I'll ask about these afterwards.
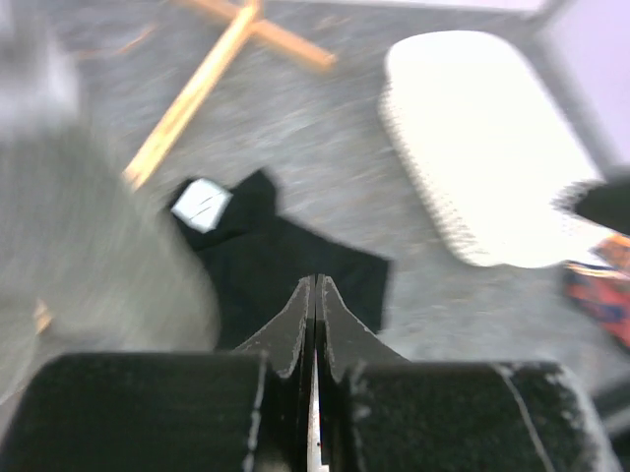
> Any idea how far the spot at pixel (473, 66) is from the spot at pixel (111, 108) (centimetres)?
about 54.0 cm
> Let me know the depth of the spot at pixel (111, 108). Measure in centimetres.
about 46.8 cm
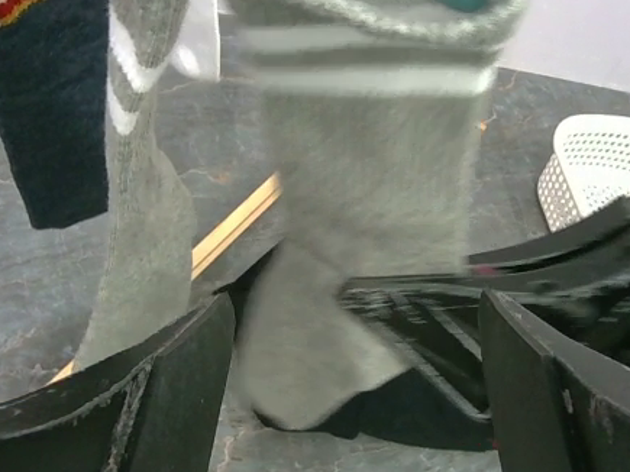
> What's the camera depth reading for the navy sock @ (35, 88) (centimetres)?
about 23.9 cm
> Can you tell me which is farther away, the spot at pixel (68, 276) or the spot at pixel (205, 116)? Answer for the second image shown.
the spot at pixel (205, 116)
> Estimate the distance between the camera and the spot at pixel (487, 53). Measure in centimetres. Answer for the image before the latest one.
about 60.0 cm
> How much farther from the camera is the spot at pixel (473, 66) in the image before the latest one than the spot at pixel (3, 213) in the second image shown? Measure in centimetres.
9.2 cm
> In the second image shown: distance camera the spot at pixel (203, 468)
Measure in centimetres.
about 12.4 cm
